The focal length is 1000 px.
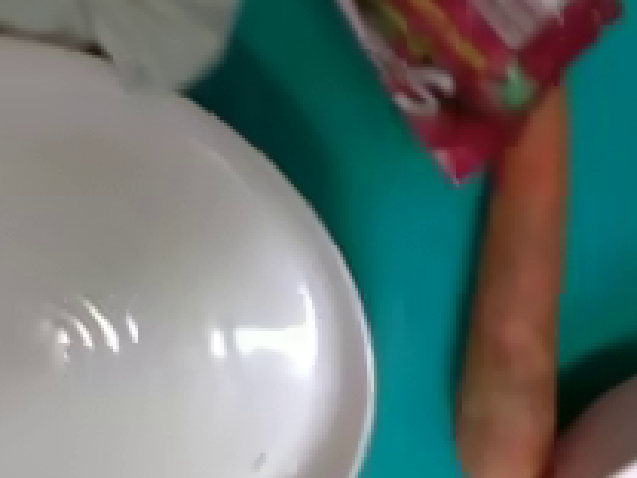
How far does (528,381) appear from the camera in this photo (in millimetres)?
249

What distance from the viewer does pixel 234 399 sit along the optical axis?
28.2 cm

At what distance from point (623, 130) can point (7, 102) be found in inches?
5.88

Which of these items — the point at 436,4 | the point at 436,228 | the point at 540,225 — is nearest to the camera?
the point at 436,4

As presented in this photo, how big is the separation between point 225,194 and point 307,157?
0.022 m

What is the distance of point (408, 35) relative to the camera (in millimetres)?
212

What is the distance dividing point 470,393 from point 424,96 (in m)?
0.084

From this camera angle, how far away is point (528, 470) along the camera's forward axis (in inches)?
10.17

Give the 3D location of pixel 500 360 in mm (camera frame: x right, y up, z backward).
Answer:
(46, -30, -248)

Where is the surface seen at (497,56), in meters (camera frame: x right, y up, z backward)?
(0.040, 0.040, -0.219)

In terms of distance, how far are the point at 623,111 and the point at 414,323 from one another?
0.078 meters

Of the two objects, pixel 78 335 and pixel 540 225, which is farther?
pixel 78 335

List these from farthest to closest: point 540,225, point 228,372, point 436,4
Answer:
point 228,372
point 540,225
point 436,4

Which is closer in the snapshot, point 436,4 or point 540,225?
point 436,4

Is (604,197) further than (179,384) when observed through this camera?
No

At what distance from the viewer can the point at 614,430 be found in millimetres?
256

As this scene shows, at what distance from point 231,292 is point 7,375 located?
6.9cm

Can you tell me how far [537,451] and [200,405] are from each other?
0.094m

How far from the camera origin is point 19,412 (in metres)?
0.284

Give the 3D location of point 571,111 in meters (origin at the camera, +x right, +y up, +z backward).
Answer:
(0.062, 0.031, -0.243)

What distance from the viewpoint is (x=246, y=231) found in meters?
0.255

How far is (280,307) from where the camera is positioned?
265 millimetres

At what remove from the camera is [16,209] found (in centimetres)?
25.5
